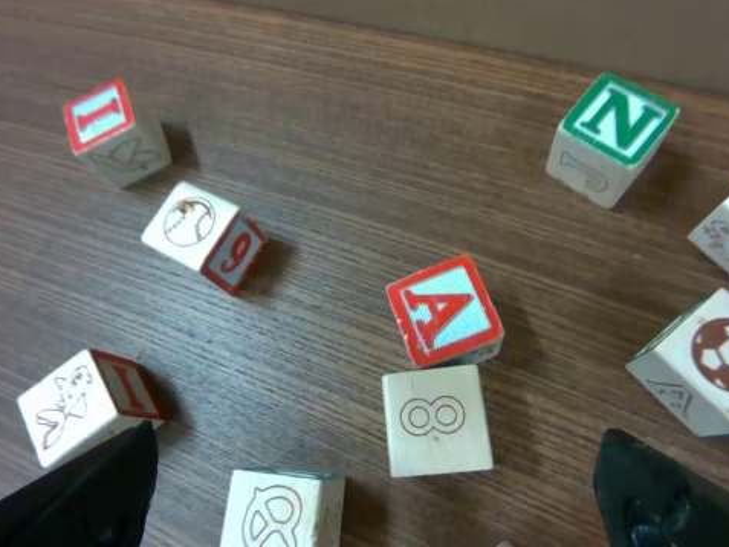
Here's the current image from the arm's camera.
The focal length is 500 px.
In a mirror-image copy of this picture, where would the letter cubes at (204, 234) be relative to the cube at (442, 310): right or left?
right

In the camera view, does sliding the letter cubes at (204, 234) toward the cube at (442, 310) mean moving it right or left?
right

